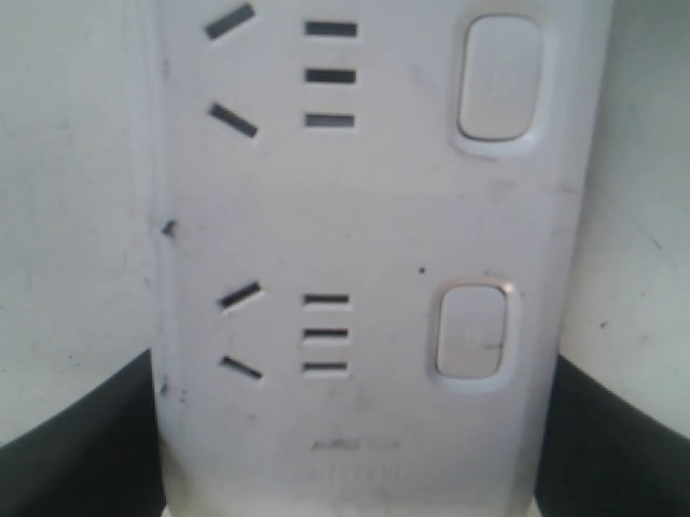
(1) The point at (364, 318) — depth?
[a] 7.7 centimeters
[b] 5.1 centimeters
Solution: [a] 7.7 centimeters
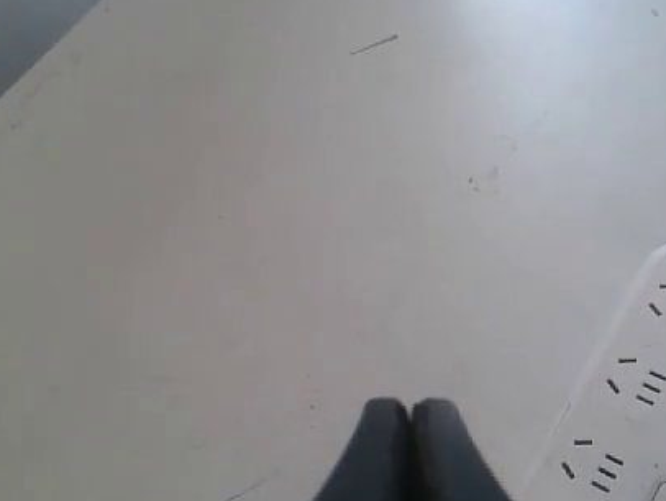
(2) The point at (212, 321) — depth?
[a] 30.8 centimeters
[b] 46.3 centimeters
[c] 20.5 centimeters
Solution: [b] 46.3 centimeters
